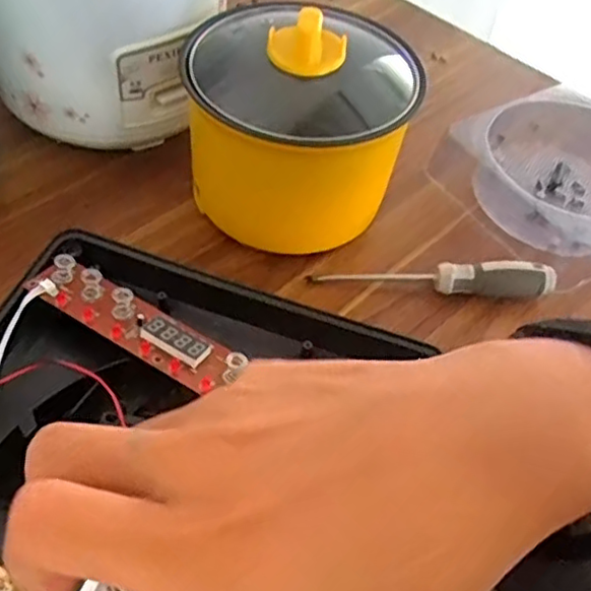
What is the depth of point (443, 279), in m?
0.502
